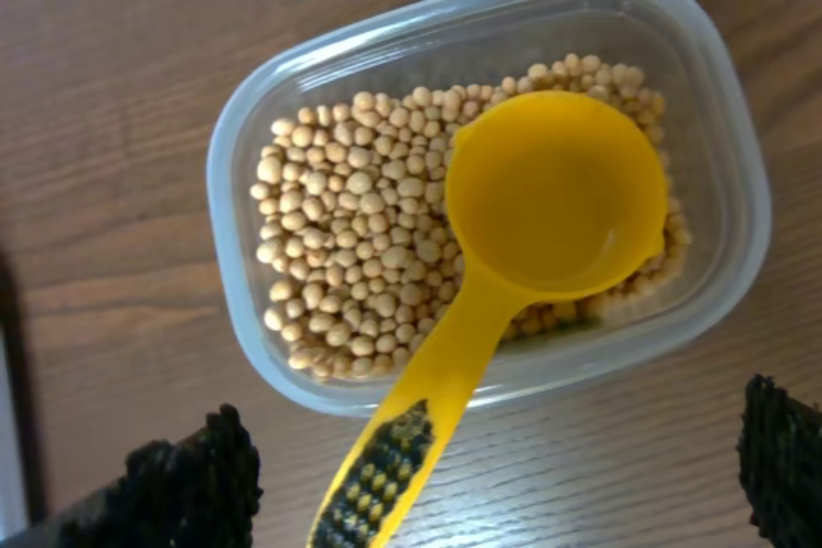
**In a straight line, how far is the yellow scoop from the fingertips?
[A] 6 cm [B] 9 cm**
[B] 9 cm

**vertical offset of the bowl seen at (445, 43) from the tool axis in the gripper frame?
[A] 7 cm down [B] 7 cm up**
[B] 7 cm up

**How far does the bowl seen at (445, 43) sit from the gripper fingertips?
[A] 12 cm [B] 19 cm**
[A] 12 cm

